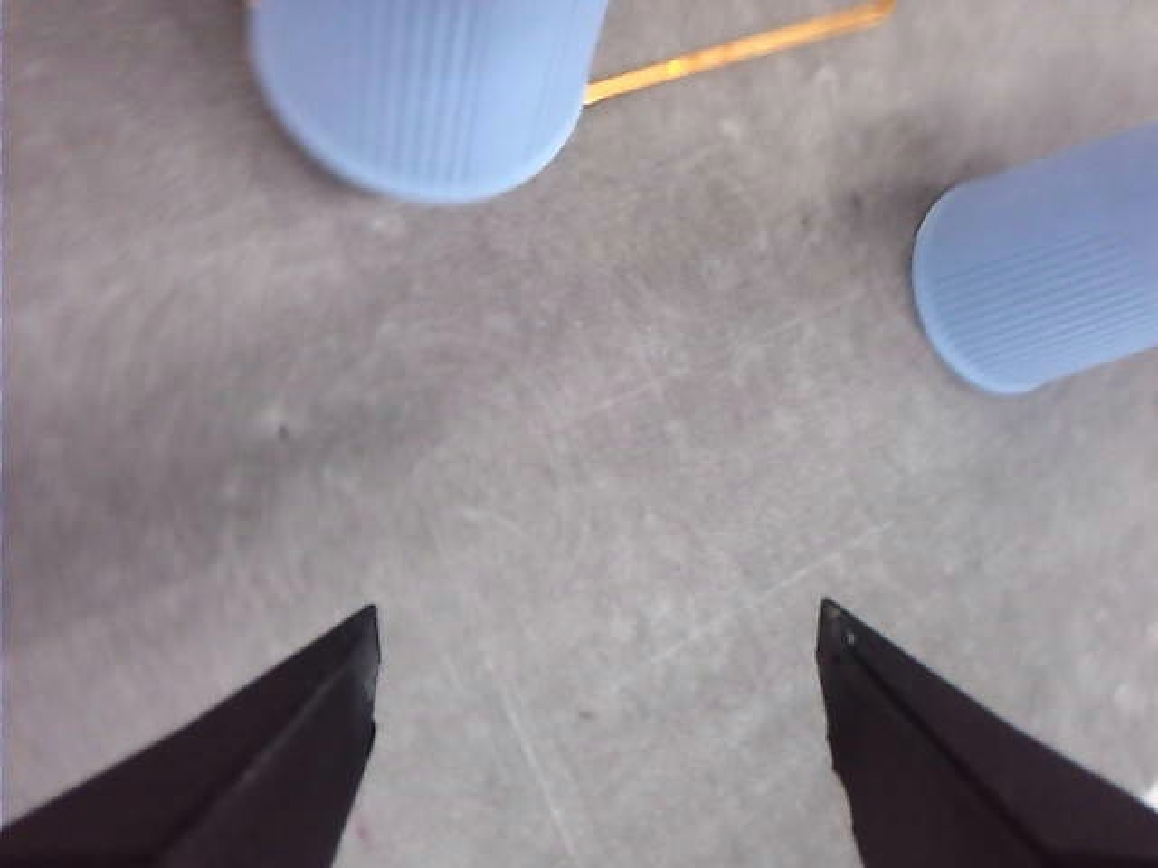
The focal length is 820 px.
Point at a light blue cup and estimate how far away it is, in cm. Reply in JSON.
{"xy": [431, 100], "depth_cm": 17.6}
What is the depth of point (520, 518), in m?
0.251
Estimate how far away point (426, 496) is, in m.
0.242
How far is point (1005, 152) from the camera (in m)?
0.336
